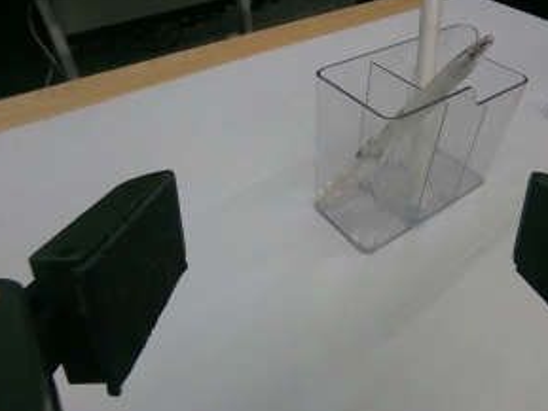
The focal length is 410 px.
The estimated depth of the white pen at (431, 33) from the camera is 0.243 m.
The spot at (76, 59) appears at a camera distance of 1.969 m.
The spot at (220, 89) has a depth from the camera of 0.420 m.
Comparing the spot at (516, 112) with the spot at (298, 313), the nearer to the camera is the spot at (298, 313).
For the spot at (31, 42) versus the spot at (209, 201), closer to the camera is the spot at (209, 201).
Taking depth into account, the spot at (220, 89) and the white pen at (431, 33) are 0.231 m apart.
